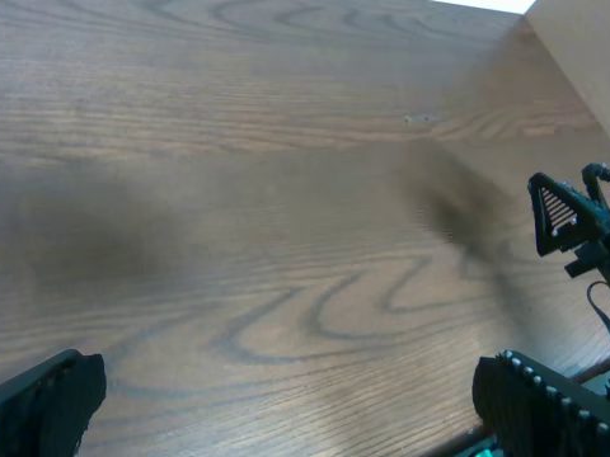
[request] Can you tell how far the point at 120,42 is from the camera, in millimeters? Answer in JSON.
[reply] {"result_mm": 504}
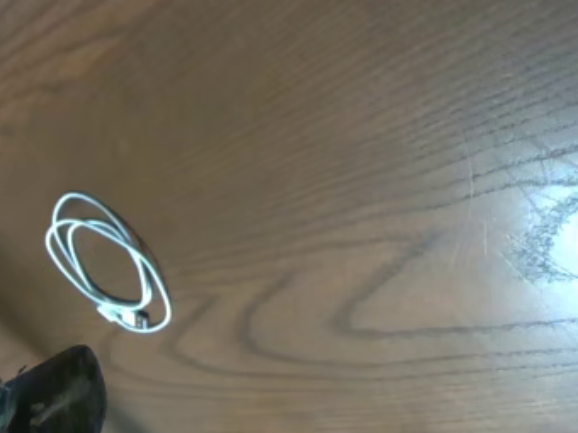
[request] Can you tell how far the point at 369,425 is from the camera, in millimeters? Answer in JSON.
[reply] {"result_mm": 394}
